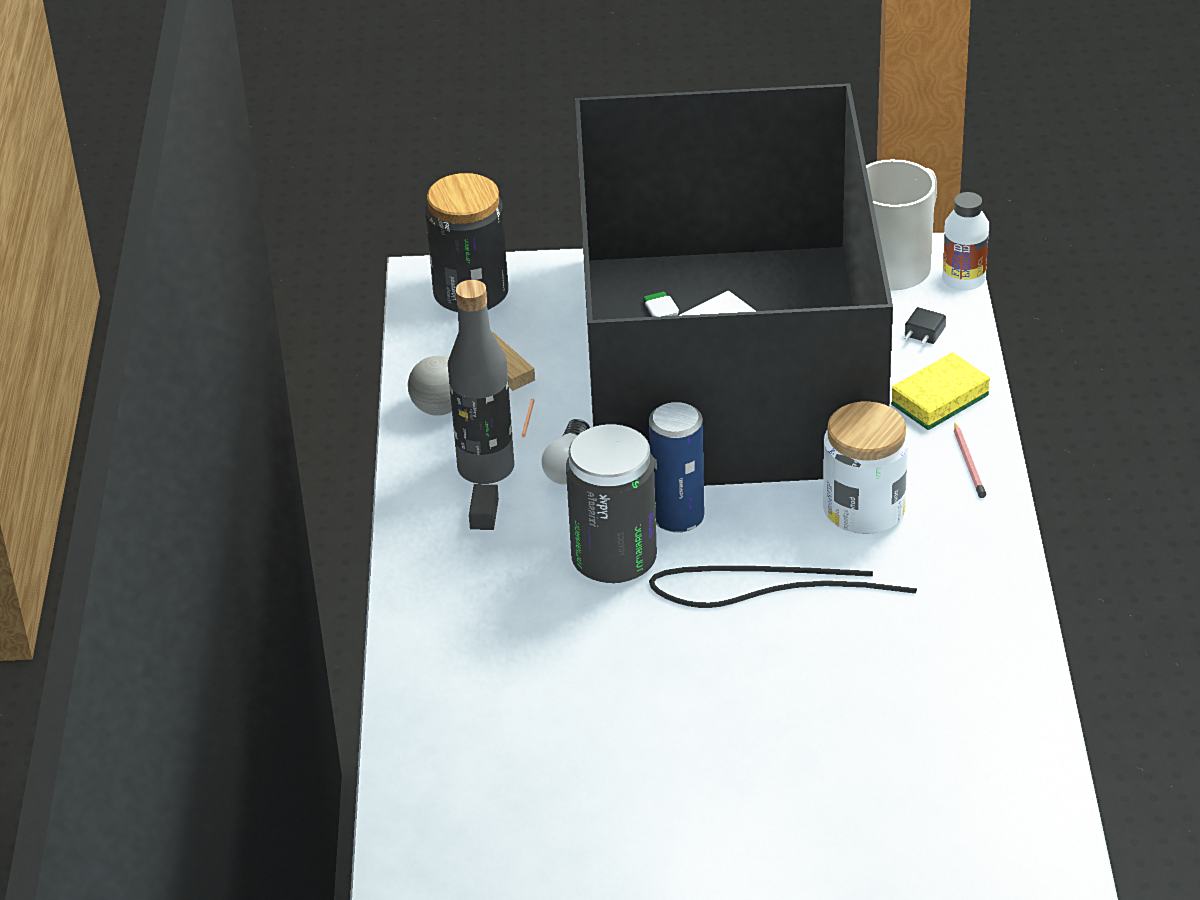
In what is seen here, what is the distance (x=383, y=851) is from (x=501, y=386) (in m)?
0.536

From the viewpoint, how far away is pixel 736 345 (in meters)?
2.774

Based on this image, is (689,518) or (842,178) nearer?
(689,518)

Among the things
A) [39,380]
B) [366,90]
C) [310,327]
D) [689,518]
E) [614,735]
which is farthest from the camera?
[366,90]

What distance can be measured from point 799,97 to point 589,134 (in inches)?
9.18

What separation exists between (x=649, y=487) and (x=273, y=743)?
2.009 ft

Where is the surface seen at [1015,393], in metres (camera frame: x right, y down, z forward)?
(0.645, -0.088, 4.351)

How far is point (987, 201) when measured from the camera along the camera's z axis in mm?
4740

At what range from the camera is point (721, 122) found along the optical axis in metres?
3.075

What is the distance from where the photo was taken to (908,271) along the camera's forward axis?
122.72 inches

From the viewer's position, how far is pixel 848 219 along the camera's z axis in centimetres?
310.6

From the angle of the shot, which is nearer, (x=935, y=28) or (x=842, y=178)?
(x=842, y=178)

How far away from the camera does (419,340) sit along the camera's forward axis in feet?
10.153

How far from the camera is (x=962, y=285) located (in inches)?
122.91

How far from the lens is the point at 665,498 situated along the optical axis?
9.210 ft

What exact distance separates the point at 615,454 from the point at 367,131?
2368 mm

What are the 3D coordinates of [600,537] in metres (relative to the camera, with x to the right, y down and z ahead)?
(0.000, 0.086, 2.739)
